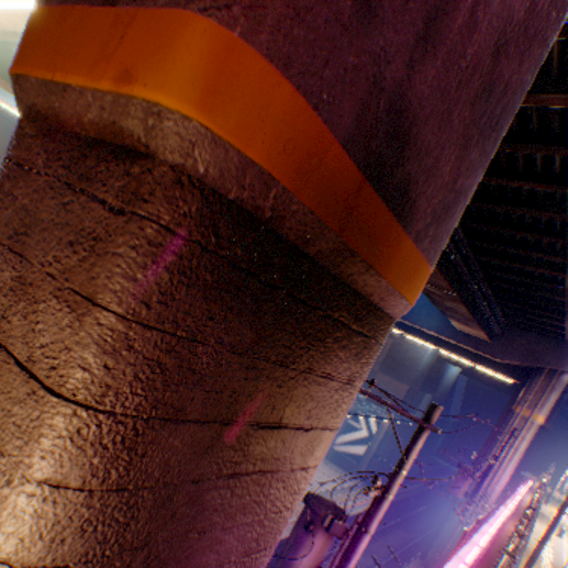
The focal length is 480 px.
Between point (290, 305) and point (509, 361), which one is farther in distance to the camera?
point (509, 361)

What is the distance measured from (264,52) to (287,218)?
0.71m

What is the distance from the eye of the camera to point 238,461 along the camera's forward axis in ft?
9.58

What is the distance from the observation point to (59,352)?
188cm

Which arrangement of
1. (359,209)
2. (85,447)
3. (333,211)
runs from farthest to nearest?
(359,209) > (333,211) > (85,447)

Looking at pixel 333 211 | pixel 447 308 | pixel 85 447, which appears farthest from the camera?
pixel 447 308

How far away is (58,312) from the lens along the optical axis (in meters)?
1.94

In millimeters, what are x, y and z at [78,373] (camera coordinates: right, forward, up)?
(-844, 1853, -365)

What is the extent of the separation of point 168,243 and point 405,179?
5.68 ft

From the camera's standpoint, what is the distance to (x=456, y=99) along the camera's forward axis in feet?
10.8

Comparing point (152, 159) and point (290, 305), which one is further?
point (290, 305)

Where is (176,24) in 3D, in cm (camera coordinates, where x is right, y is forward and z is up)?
(-40, 184, 91)

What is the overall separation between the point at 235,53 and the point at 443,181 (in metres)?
2.15

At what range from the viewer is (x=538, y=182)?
12563mm

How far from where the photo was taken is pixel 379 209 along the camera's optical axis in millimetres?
3024

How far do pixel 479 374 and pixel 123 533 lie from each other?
46.6 meters

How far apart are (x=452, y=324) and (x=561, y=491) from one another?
25558 millimetres

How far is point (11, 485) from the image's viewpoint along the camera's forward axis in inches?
72.0

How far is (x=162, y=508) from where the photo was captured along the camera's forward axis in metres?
2.43

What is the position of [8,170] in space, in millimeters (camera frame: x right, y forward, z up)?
(-1420, 2406, 581)

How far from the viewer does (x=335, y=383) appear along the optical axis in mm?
3675

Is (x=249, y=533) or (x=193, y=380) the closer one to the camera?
(x=193, y=380)

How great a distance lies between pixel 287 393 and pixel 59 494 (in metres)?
1.58
